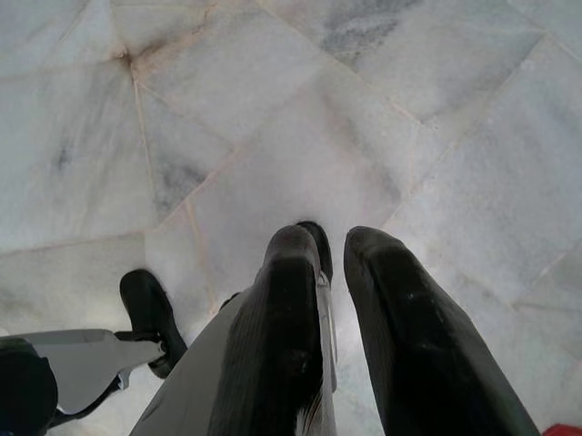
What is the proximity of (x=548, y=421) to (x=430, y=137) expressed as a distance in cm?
51.6

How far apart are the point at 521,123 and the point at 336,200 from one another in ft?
1.114

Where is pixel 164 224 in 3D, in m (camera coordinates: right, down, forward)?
(-0.227, 0.019, 0.658)

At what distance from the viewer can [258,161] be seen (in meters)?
0.648

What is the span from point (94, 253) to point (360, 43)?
0.608m

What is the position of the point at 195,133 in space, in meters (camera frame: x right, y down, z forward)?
(-0.169, -0.145, 0.656)

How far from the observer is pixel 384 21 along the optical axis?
0.633 m

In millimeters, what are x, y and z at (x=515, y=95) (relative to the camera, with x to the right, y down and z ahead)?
(382, -201, 618)

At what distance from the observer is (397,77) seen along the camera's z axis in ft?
2.067

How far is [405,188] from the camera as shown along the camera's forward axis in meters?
0.627

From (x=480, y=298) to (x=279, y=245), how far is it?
2.105 ft

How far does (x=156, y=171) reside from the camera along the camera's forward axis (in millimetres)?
659

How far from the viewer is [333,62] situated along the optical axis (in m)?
0.639

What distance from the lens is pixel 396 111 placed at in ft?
2.066

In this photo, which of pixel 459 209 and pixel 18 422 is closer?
pixel 18 422

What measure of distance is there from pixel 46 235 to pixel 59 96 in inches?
10.16

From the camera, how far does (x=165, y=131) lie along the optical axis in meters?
0.659

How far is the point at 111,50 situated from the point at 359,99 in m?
0.460

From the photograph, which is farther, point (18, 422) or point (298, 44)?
point (298, 44)

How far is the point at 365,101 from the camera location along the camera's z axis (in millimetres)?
634
